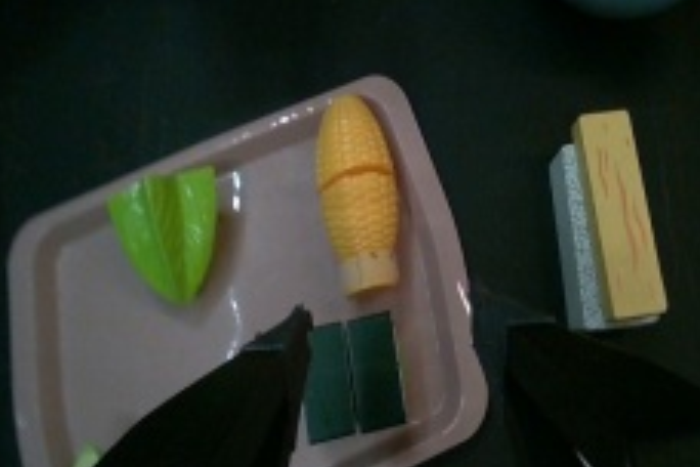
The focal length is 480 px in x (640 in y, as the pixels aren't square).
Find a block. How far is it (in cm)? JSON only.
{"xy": [627, 259], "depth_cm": 22.8}
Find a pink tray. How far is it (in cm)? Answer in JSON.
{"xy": [96, 351], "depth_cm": 24.6}
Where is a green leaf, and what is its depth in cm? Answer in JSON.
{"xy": [155, 210], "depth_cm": 22.8}
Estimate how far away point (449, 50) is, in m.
0.28
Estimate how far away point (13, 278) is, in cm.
24.5
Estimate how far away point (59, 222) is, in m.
0.25
